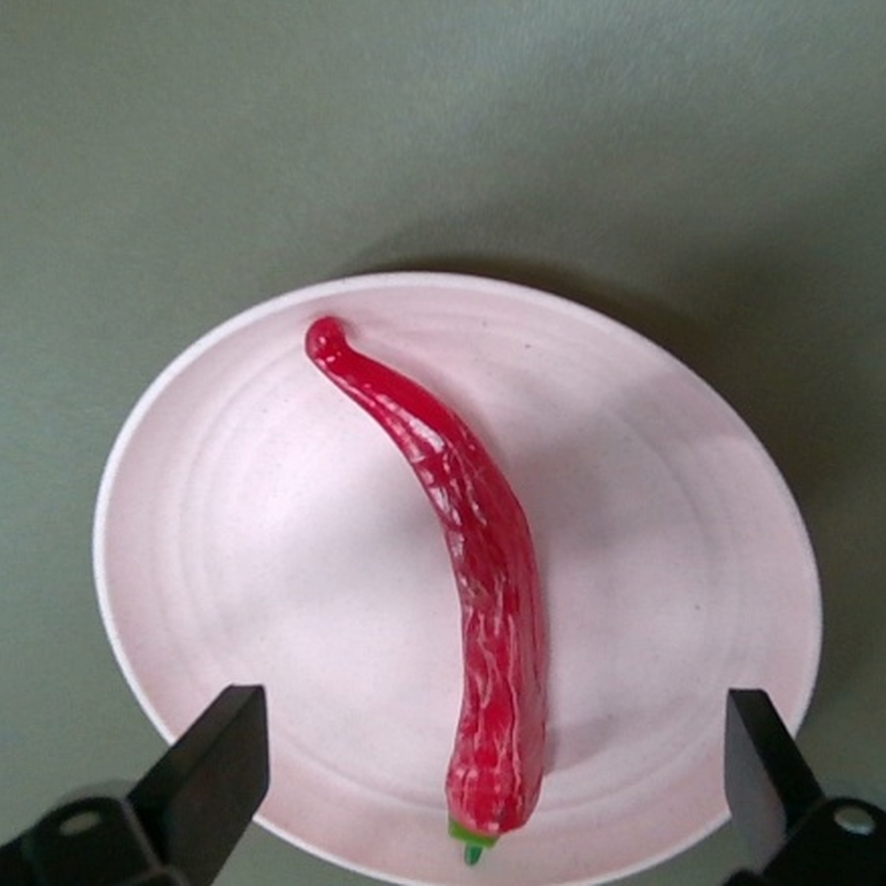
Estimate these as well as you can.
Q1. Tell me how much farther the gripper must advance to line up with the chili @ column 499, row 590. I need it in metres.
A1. 0.045

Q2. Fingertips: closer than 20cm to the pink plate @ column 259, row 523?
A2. Yes.

